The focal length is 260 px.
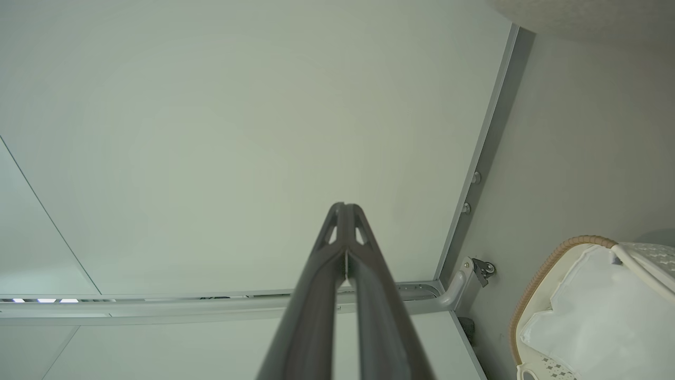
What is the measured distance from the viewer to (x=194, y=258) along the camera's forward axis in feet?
2.499

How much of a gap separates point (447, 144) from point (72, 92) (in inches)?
33.74

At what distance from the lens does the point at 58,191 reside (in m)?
0.604

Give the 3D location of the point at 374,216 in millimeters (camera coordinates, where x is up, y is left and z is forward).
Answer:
(-80, -112, 764)

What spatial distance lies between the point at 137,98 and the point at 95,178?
23.9 cm

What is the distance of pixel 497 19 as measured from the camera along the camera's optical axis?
0.522 metres

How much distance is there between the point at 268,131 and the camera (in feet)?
2.016

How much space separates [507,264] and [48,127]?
114.4cm

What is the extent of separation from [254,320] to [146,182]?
1.540 feet

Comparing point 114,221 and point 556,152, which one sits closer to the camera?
point 556,152

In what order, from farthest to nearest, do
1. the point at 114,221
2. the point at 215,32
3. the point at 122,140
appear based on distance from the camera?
the point at 114,221, the point at 122,140, the point at 215,32

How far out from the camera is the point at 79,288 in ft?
2.415

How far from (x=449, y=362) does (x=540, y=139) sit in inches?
23.76

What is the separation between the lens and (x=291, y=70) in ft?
1.817

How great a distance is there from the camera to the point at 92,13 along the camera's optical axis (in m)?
0.454

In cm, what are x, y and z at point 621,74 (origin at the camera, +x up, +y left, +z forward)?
(18.7, -46.3, 39.1)

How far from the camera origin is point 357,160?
0.670 metres

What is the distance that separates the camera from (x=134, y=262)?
2.422 ft

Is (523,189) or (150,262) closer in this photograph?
(523,189)

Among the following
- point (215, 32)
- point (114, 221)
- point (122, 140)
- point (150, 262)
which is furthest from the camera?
point (150, 262)

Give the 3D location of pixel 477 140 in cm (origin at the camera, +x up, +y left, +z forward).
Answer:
(12.6, -36.4, 66.3)

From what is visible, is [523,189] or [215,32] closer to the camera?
[215,32]

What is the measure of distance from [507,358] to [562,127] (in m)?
0.592
